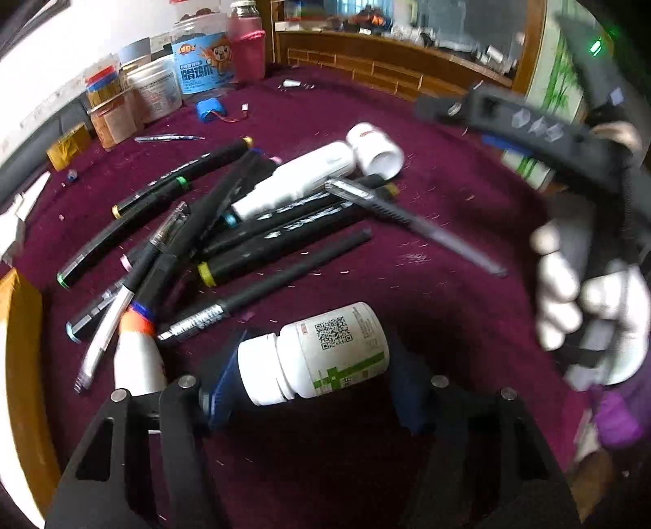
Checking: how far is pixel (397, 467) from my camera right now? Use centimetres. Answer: around 9 centimetres
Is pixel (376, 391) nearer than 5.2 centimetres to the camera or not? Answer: no
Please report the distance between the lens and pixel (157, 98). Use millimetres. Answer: around 276 millimetres
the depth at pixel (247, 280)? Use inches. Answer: around 6 inches
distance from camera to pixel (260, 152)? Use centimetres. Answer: around 18 centimetres
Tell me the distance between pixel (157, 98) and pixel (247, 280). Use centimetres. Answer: around 37 centimetres
